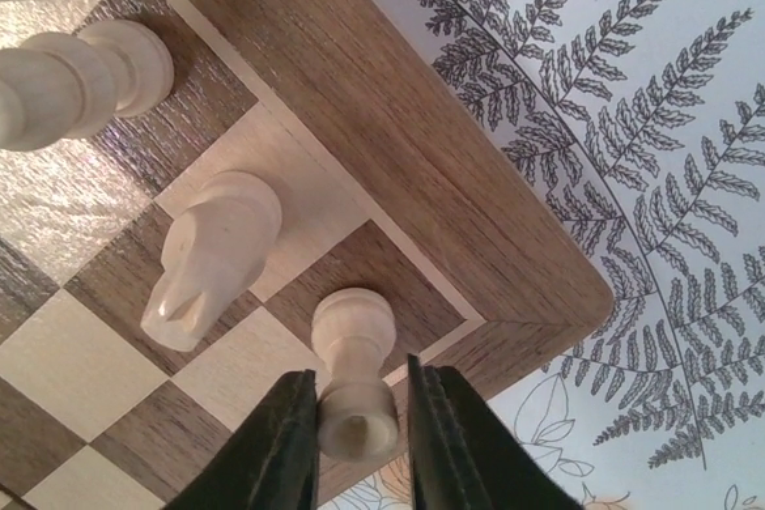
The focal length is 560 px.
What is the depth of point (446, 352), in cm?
12.1
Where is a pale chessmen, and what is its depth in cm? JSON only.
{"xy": [43, 90], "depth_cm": 6.6}
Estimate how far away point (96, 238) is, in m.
0.113
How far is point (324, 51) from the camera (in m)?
0.098
